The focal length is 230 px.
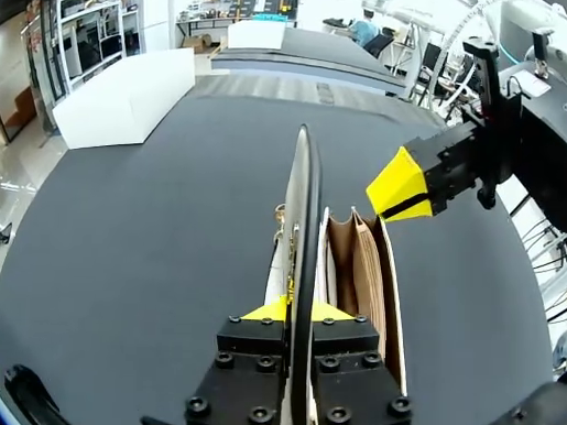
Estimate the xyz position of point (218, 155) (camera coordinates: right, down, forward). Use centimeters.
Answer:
(-13.5, -11.7, 46.0)

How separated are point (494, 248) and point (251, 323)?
0.583m

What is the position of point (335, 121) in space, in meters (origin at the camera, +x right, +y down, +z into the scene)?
(0.140, -0.252, 0.599)

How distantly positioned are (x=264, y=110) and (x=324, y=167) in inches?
10.79

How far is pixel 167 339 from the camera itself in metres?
0.236

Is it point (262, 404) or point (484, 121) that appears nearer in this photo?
point (262, 404)

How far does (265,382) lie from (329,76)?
1216 millimetres

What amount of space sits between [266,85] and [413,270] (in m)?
0.730

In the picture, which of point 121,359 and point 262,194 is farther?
point 262,194

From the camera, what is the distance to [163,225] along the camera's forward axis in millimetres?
343

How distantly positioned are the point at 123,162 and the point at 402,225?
600 mm

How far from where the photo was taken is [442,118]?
0.801 meters

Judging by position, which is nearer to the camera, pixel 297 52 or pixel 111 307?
pixel 111 307

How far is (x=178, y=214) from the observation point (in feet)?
1.182

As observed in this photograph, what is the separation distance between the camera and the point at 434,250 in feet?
1.179

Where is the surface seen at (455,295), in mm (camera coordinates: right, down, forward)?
(294, 144, 302)

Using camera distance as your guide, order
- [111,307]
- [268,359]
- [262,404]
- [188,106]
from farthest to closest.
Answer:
[188,106] → [111,307] → [268,359] → [262,404]

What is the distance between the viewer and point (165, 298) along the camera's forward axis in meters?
0.270

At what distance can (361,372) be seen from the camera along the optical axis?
6.1 centimetres

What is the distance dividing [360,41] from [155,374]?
4.932 meters

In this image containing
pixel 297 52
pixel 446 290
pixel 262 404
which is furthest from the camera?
pixel 297 52

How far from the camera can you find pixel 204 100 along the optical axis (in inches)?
24.78

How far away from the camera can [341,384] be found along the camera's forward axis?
0.185 ft
